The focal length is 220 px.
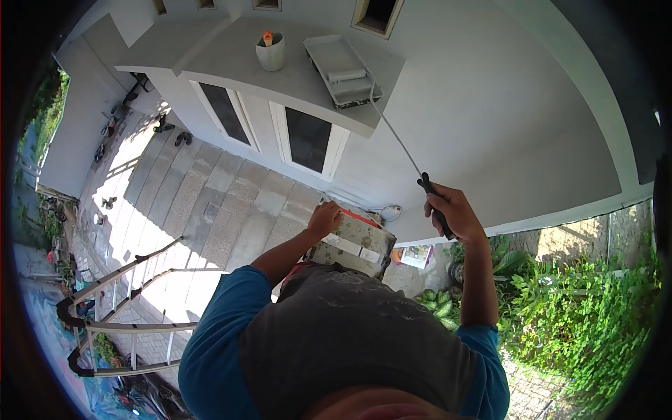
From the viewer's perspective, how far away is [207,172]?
2.54 meters

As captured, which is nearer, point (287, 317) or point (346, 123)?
point (287, 317)

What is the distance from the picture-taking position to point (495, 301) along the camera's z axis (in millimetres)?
339

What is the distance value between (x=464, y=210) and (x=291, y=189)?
95.78 inches

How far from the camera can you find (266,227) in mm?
2555

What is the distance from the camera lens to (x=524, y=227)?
85.9cm

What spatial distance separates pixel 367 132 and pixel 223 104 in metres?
1.54

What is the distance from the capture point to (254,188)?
2.60 meters

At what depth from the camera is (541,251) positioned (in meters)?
1.70

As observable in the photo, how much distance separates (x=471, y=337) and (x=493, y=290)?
0.12 meters

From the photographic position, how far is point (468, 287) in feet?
1.21

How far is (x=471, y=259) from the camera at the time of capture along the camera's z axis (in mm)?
350

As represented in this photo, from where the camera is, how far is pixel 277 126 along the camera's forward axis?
1596 millimetres

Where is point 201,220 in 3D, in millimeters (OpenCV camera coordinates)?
(-1865, 162, 2437)

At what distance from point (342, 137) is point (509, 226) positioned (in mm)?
1202

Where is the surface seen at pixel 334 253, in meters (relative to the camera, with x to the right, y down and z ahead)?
(-0.027, 0.157, 0.735)

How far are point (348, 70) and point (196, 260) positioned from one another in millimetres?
2784

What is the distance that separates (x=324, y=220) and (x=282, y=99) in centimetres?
41.5

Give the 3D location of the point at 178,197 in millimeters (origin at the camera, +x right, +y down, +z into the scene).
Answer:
(-2239, -145, 2328)
